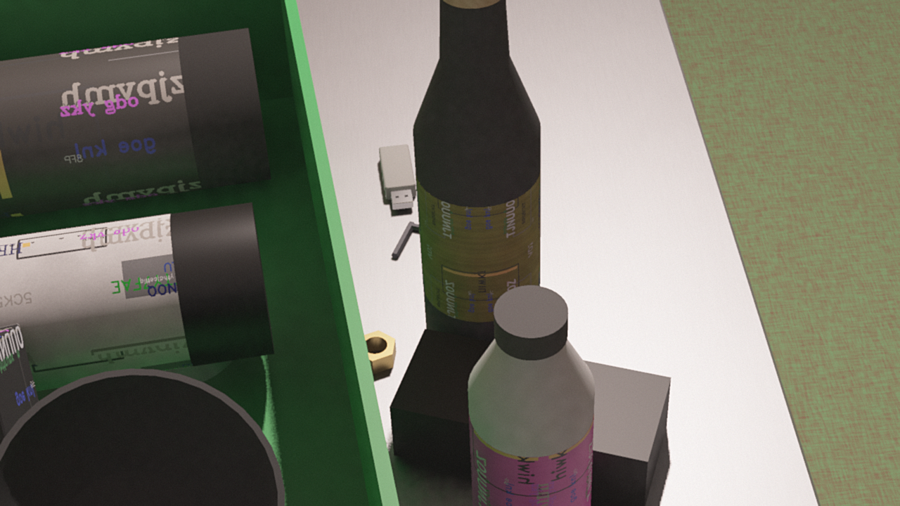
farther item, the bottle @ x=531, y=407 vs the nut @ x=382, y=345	the nut
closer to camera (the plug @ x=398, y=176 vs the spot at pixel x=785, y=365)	the plug @ x=398, y=176
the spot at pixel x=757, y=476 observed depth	73.1 centimeters
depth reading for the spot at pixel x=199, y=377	78.3 centimeters
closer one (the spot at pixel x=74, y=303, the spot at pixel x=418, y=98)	the spot at pixel x=74, y=303
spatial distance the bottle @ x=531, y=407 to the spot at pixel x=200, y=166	31.1 centimeters
